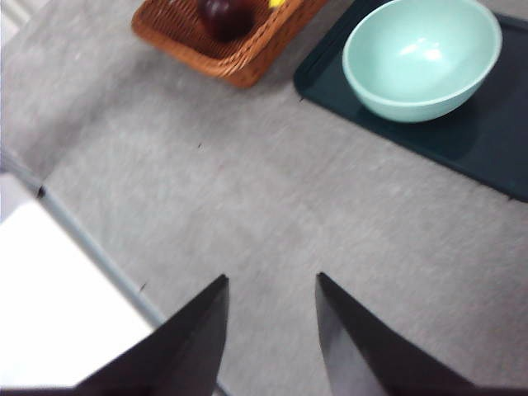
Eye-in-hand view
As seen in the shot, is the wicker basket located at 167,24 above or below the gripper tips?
In the shot, the wicker basket located at 167,24 is above the gripper tips.
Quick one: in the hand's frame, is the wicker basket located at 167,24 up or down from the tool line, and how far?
The gripper should go 10.4 cm up.
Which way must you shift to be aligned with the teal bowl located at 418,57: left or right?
My answer: right.
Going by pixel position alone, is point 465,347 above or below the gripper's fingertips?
Point 465,347 appears below the gripper's fingertips in the image.
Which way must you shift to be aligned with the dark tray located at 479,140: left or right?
My answer: right.
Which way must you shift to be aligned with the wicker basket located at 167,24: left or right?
My answer: left.
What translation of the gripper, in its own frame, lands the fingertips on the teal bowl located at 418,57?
Move 14.2 cm right, 6.7 cm up and 28.0 cm forward.
